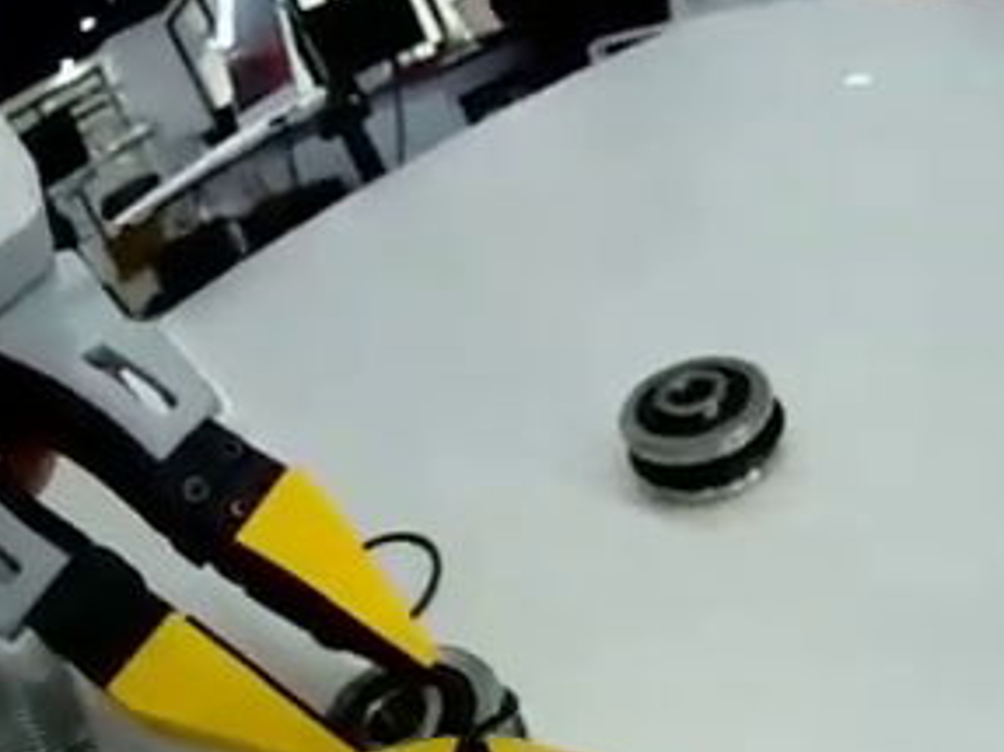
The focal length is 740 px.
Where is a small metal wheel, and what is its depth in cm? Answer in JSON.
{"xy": [701, 421], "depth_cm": 17.9}
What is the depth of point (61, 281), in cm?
14.9
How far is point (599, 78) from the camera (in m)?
0.74
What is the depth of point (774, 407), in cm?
17.7
